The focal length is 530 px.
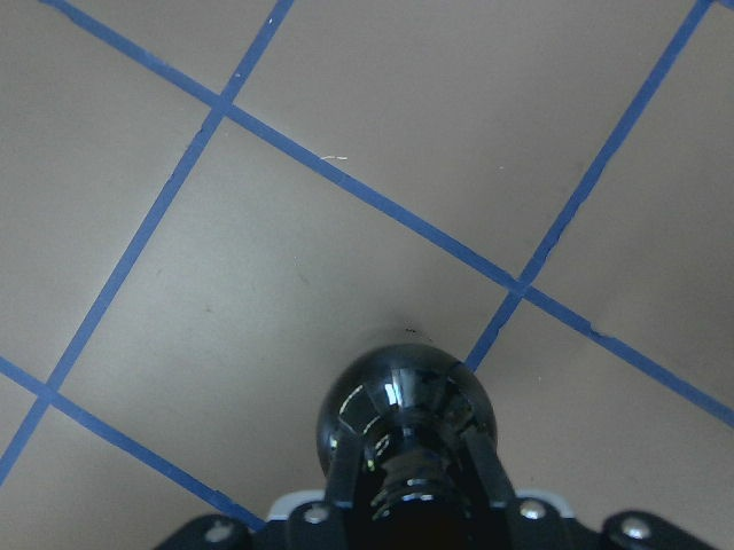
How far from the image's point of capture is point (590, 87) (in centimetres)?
35.9

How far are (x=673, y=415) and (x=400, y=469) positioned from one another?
0.301 metres

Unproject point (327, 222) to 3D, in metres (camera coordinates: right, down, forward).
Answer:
(-0.031, -0.035, 0.367)

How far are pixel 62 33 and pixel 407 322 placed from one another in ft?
1.033

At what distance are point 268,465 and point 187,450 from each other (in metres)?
0.059

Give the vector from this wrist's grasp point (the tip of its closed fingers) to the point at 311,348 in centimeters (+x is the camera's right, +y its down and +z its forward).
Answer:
(-5.4, -0.6, 20.9)

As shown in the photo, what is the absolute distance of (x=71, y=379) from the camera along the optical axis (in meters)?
0.376

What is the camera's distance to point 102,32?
0.368m

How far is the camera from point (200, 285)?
14.61 inches

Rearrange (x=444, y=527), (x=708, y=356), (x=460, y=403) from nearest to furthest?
(x=444, y=527), (x=460, y=403), (x=708, y=356)

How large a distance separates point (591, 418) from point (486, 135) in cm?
20.8

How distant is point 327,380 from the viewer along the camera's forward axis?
0.370 meters

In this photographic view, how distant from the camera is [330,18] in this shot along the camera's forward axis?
0.363 meters

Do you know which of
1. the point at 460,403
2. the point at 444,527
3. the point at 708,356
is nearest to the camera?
the point at 444,527

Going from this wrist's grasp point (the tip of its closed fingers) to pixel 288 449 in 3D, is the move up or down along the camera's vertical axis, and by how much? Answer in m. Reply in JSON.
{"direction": "down", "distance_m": 0.065}

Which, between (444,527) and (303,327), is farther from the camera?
(303,327)

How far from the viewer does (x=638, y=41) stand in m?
0.357

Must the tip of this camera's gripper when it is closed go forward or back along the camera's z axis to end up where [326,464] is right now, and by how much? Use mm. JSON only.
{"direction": "forward", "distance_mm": 48}

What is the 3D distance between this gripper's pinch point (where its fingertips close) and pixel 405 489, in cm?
3.2

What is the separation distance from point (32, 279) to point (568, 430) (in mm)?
390

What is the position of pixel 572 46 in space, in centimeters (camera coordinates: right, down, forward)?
(13.6, -15.4, 35.8)

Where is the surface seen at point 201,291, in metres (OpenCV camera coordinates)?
(-0.120, 0.012, 0.371)

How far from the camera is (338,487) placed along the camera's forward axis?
0.127m

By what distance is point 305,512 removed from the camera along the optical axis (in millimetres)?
113

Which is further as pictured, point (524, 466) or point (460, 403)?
point (524, 466)

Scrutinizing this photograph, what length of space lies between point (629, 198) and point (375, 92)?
0.187 meters

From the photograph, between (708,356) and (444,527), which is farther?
(708,356)
